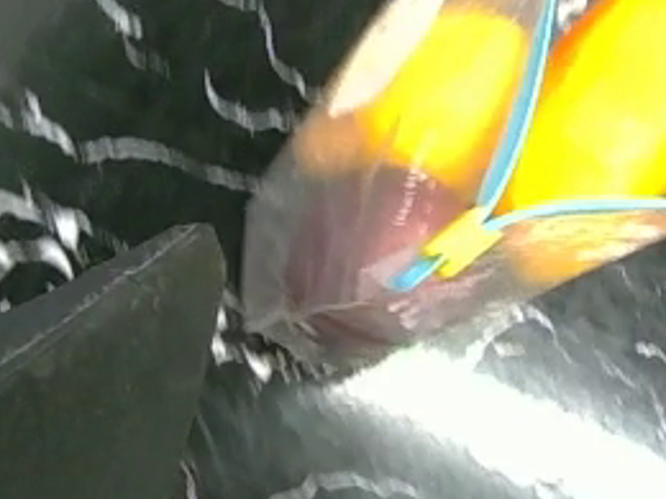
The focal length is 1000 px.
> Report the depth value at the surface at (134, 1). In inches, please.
15.2 in
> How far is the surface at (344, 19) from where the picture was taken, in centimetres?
39.2 cm
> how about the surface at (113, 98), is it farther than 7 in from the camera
yes
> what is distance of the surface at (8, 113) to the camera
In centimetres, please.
37.2 cm
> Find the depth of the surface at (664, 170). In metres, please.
0.291 m
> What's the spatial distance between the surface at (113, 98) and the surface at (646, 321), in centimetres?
21.7 cm
